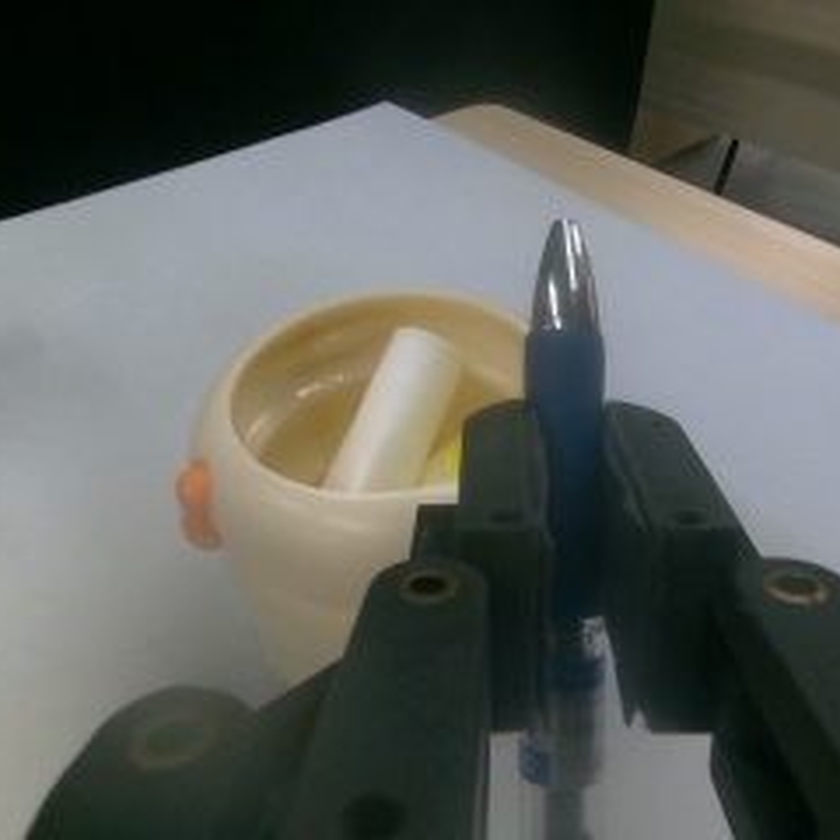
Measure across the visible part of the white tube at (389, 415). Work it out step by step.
True size: about 2.2 cm
Endpoints: (364, 403), (433, 436)
Size in pixels = sqrt((433 - 364)^2 + (436 - 403)^2) = 76 px
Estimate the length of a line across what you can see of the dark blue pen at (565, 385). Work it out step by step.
True size: about 4.8 cm
Endpoints: (565, 222), (565, 617)
Size in pixels = 617 - 222 = 395 px
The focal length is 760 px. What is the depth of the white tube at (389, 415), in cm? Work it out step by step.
Distance = focal length * true size / size in pixels = 760 * 2.2 / 76 = 22.0 cm
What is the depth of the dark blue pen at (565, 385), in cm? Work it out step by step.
Distance = focal length * true size / size in pixels = 760 * 4.8 / 395 = 9.2 cm
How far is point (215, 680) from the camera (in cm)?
23.8
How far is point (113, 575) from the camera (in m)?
0.269
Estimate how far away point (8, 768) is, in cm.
21.9
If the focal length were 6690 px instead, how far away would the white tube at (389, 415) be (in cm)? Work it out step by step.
Distance = focal length * true size / size in pixels = 6690 * 2.2 / 76 = 193.7 cm
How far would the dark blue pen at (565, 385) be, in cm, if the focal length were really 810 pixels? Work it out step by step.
Distance = focal length * true size / size in pixels = 810 * 4.8 / 395 = 9.8 cm
